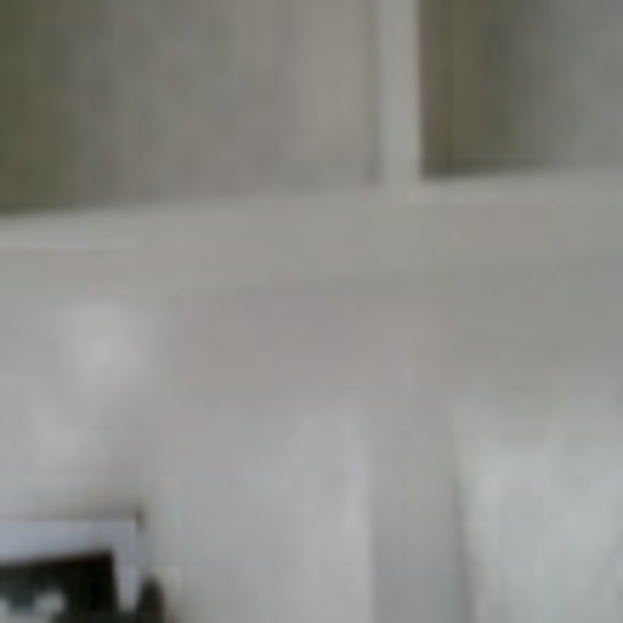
Query: Would you say the point at (348, 478) sits under 4 cm away from the camera? Yes or no?
Result: No
Query: Please determine whether the point at (263, 184) is closer to the camera than the point at (404, 614). Yes or no?
Result: No
Query: Is it the point at (178, 144) or the point at (359, 291) that's closer to the camera?
Result: The point at (359, 291)
Query: Find the depth of the point at (246, 155). I need it in centimetres.
Result: 13.1 cm
Query: What's the distance between the point at (359, 291) and the point at (331, 348)? I need it in centimetres.
Result: 0.4 cm
Query: How far away from the viewer does the point at (331, 348) sit? I need it in centimetres.
Result: 7.4 cm
Query: How far would I have to move to get from the point at (263, 184) to the point at (404, 614) in a straight line? I need it in centimetres.
Result: 6.1 cm
